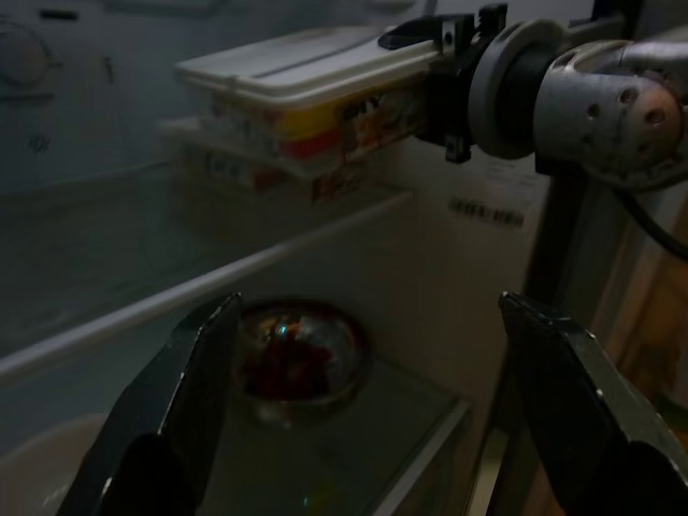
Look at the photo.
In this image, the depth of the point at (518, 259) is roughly 41.1 centimetres.
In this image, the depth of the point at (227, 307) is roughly 9.7 centimetres.
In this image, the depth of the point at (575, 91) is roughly 19.1 centimetres.
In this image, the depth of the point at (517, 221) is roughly 40.1 centimetres.
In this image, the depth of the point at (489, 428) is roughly 49.3 centimetres.
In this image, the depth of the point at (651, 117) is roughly 17.3 centimetres.
